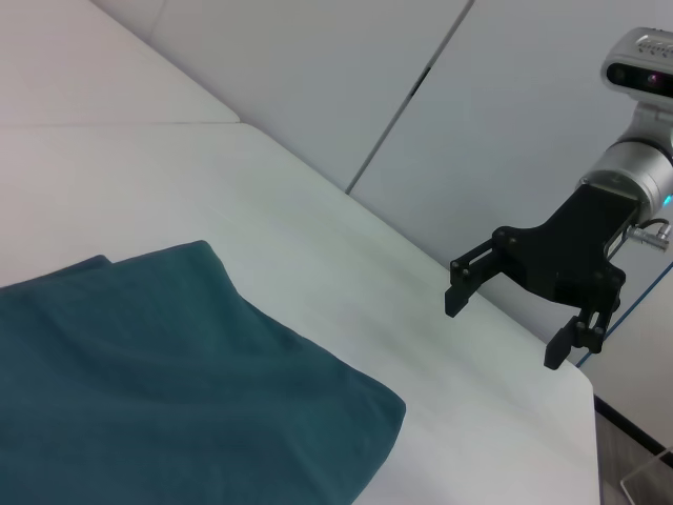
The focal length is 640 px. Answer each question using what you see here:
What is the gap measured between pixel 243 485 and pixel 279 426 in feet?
0.195

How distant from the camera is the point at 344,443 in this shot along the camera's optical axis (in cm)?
42.4

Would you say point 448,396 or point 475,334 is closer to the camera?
point 448,396

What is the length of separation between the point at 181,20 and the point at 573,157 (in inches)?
22.37

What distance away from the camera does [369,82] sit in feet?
2.750

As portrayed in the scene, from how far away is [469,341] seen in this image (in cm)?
69.4

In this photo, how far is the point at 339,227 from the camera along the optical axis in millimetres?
760

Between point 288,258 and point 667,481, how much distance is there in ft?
7.557

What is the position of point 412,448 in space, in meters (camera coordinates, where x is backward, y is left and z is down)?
(-0.469, -0.061, 0.140)

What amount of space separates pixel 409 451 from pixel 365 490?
7.1 centimetres

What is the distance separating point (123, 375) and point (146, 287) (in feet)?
0.307

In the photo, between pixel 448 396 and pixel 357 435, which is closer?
pixel 357 435

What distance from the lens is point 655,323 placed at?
2.330 m

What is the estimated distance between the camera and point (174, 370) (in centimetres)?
39.2

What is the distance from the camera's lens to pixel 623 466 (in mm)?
2248

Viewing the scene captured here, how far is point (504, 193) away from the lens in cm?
80.9

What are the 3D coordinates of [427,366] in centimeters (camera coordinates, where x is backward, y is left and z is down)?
(-58.9, -9.0, 10.1)

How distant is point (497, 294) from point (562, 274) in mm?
420

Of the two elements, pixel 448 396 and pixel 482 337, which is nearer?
pixel 448 396

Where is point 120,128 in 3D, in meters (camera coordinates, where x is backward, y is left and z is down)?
(-0.647, 0.210, -0.128)

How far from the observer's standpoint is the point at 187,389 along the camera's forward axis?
385mm

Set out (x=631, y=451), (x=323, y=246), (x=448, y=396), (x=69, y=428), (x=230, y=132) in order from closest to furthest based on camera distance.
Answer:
(x=69, y=428) < (x=448, y=396) < (x=323, y=246) < (x=230, y=132) < (x=631, y=451)

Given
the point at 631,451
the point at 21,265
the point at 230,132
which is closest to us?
the point at 21,265
